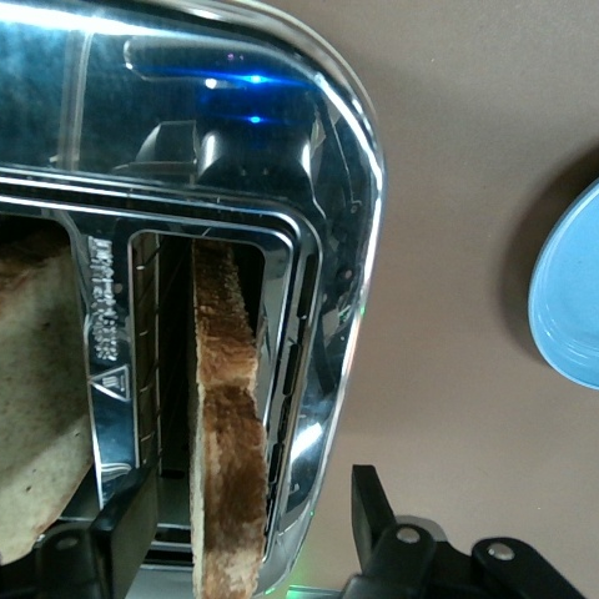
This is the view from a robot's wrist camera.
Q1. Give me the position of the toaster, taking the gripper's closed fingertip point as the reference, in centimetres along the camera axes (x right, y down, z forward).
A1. (-2.0, -10.2, -5.5)

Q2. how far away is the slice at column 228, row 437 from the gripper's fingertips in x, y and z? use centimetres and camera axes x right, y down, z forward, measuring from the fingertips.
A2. (-0.4, -2.9, -4.1)

